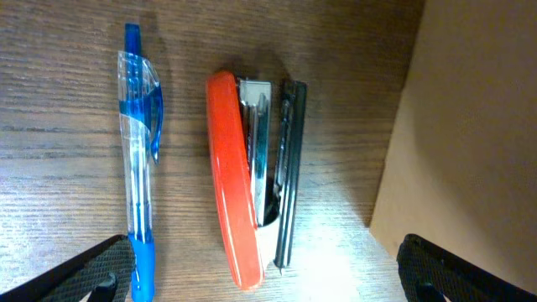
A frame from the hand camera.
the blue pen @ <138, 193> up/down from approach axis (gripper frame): up by 0.3 centimetres
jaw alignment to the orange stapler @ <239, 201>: left by 1.2 centimetres, up by 0.1 centimetres
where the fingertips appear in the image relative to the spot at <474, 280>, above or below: above
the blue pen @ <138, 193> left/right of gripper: left
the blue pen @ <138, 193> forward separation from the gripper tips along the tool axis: 2.8 centimetres
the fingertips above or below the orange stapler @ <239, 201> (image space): below
